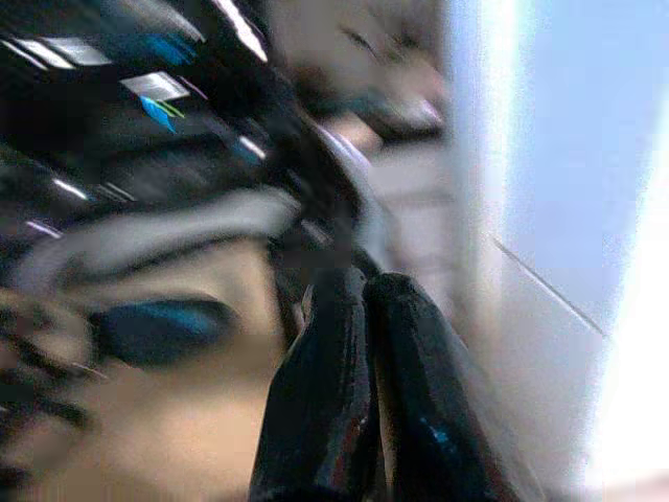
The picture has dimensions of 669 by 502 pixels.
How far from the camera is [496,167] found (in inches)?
11.31

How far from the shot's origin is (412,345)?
0.065 meters

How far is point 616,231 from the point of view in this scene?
0.198 metres

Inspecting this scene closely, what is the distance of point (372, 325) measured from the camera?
77 millimetres

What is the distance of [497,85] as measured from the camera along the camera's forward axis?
0.266 meters

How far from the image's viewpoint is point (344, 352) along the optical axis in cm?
6.3

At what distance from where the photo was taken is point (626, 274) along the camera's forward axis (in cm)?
20.1

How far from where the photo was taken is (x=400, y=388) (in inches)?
2.37

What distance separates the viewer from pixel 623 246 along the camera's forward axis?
0.645ft

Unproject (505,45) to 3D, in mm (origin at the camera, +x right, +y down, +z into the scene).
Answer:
(103, -120, 251)
